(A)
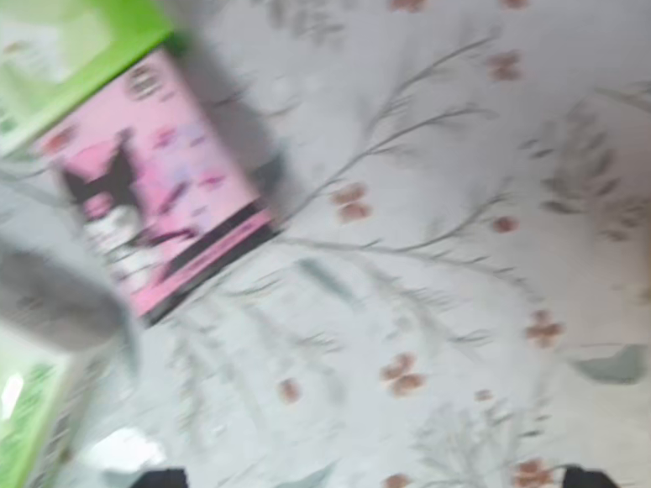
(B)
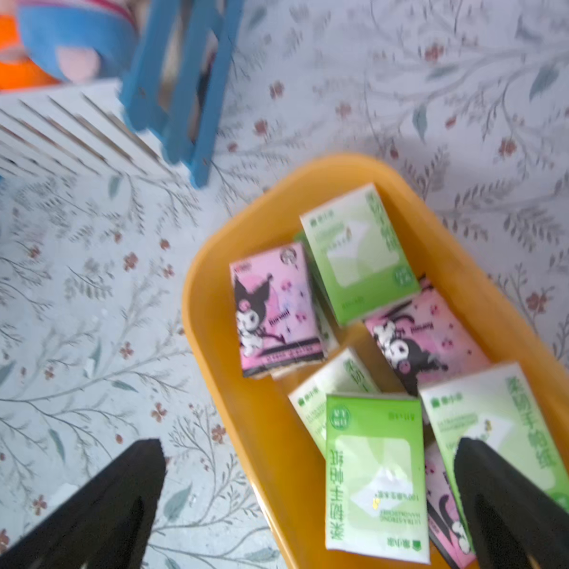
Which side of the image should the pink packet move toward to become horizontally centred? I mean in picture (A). right
